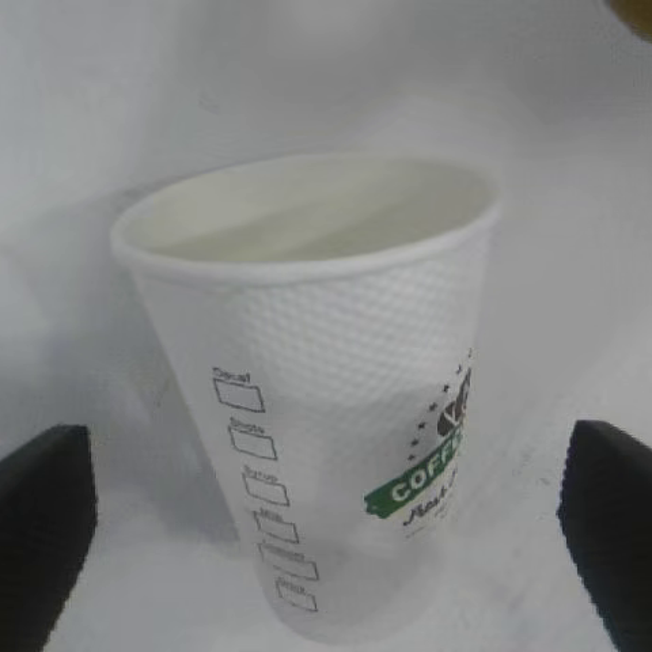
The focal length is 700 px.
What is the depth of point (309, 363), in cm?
13.7
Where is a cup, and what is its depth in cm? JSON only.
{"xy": [315, 409], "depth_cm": 14.4}
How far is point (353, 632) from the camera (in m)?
0.184
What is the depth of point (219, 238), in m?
0.189
